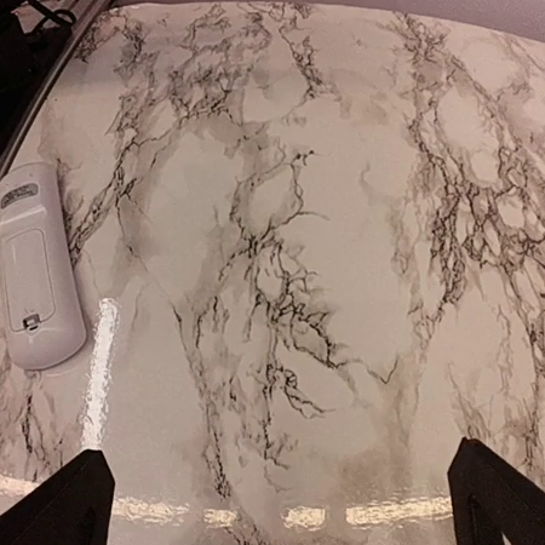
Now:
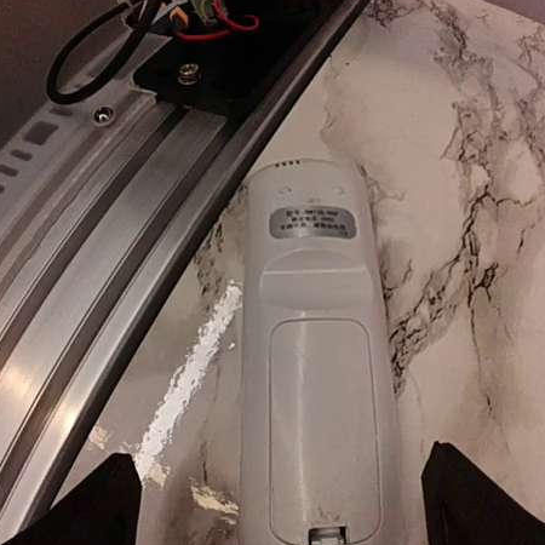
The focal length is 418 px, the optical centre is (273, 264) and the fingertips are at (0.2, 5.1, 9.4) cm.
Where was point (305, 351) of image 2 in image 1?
[15, 249]
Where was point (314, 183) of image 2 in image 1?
[19, 176]
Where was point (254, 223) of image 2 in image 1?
out of view
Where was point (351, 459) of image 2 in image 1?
[37, 285]
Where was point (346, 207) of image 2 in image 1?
[33, 182]
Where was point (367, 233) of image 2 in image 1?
[50, 190]
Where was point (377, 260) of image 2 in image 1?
[60, 202]
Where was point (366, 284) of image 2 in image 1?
[42, 211]
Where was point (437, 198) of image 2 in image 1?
[100, 157]
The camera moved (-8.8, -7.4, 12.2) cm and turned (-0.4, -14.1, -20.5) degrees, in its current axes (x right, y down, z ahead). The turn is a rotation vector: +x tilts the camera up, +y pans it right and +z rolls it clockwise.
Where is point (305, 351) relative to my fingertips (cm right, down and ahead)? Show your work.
In image 1: (15, 249)
Lens distortion: too large to triangulate
Depth ≈ 11.1 cm
Right of the camera = (x − centre x) × depth / focal length = (305 − 273) × 11.1 / 418 = 0.8 cm
Down from the camera = (y − centre y) × depth / focal length = (351 − 264) × 11.1 / 418 = 2.3 cm
Offset = (right, down, depth) − fingertips = (0.8, 2.3, 11.1) − (0.2, 5.1, 9.4) = (0.6, -2.8, 1.7) cm
If I closed now, would that point be between the fingertips? no
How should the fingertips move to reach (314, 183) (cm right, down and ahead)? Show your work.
In image 1: (19, 176)
Lens distortion: too large to triangulate
Depth ≈ 14.0 cm
Right of the camera = (x − centre x) × depth / focal length = (314 − 273) × 14.0 / 418 = 1.4 cm
Down from the camera = (y − centre y) × depth / focal length = (183 − 264) × 14.0 / 418 = -2.7 cm
Offset = (right, down, depth) − fingertips = (1.4, -2.7, 14.0) − (0.2, 5.1, 9.4) = (1.2, -7.8, 4.6) cm
If I closed now, would that point be between the fingertips? no
